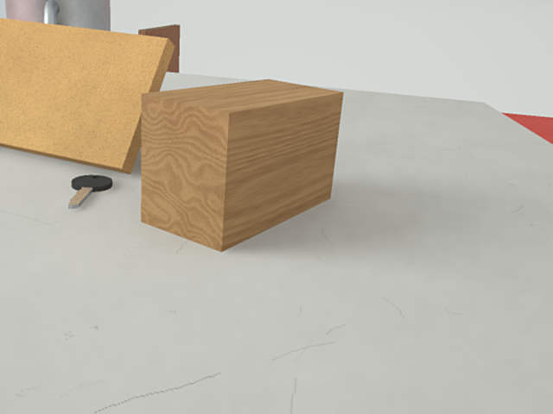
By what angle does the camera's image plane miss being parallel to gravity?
20°

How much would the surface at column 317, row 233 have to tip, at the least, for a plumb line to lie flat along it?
90°

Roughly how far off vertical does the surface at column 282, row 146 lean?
0°

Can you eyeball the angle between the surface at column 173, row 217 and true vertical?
0°

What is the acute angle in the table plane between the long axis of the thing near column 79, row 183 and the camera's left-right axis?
82°

